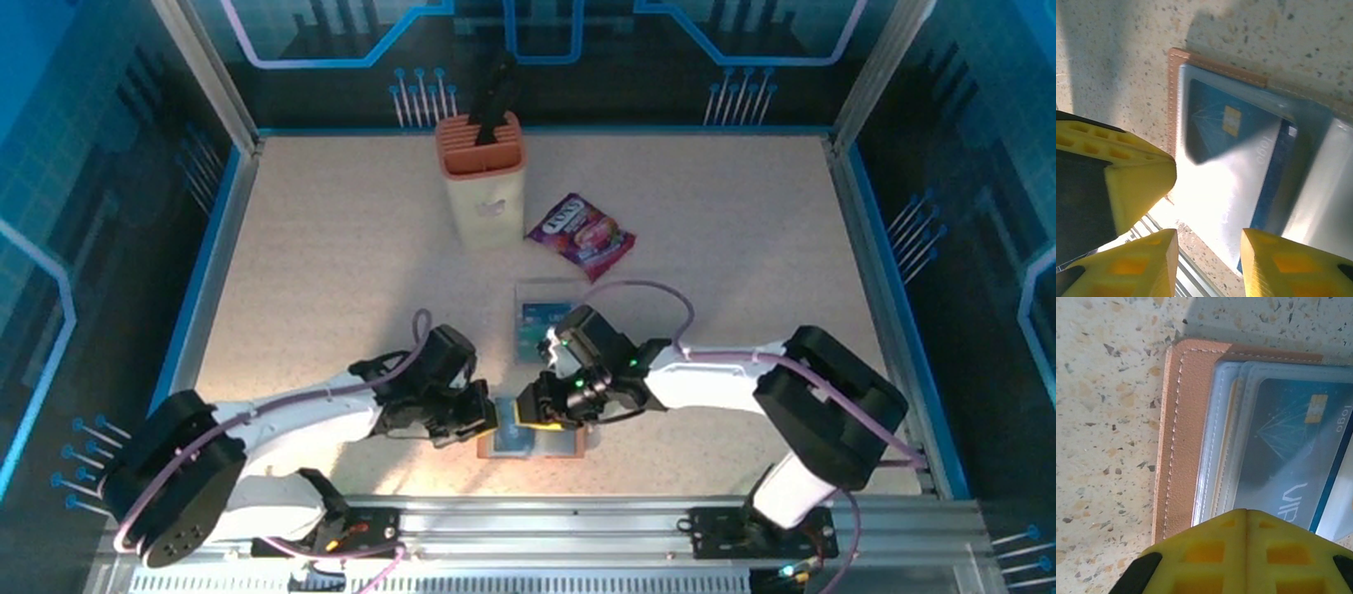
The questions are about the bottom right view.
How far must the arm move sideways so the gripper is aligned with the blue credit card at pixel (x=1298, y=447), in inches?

right: 0.8

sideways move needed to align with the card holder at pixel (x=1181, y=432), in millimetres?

left: 20

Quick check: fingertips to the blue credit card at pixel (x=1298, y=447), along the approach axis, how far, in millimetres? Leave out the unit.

21

